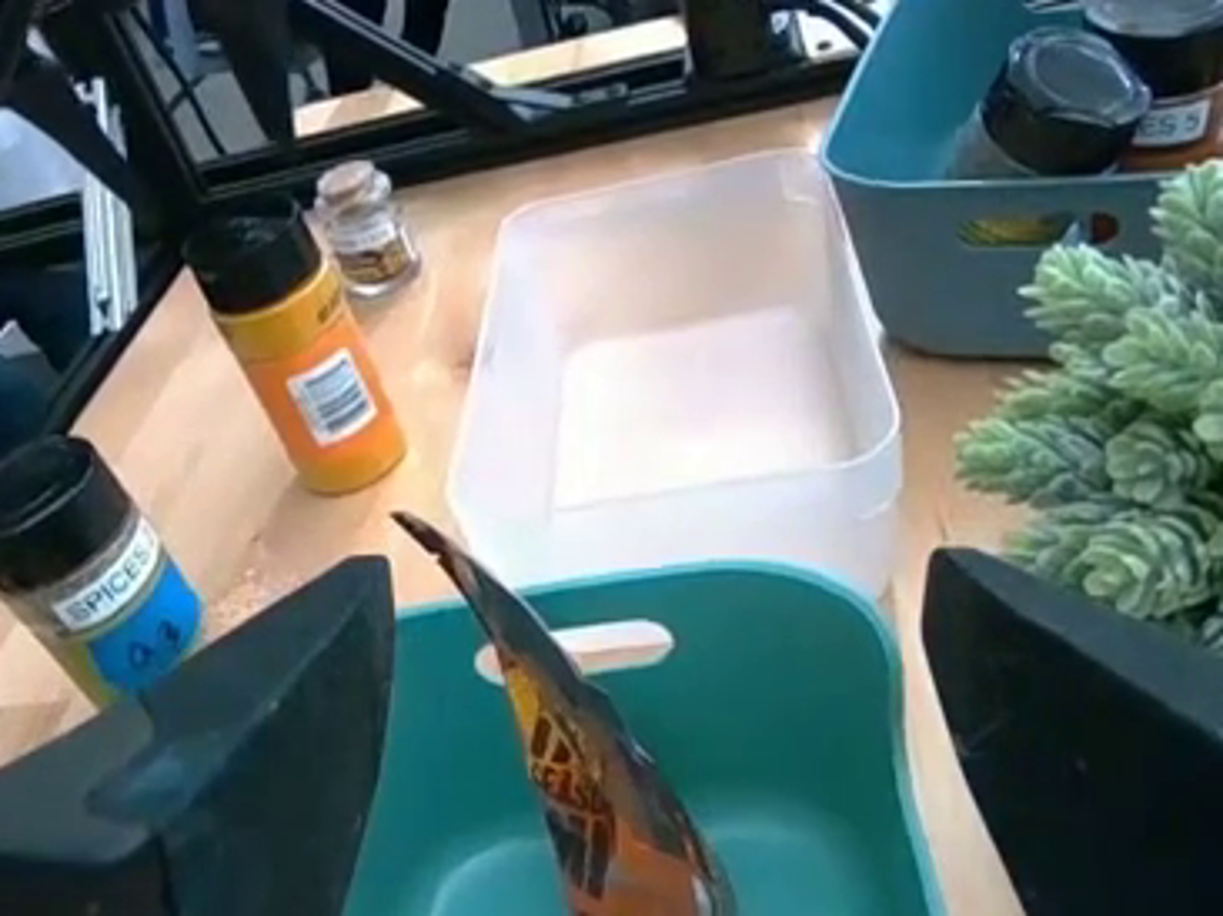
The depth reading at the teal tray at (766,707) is twenty-five centimetres.
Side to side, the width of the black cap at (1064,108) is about four centimetres.
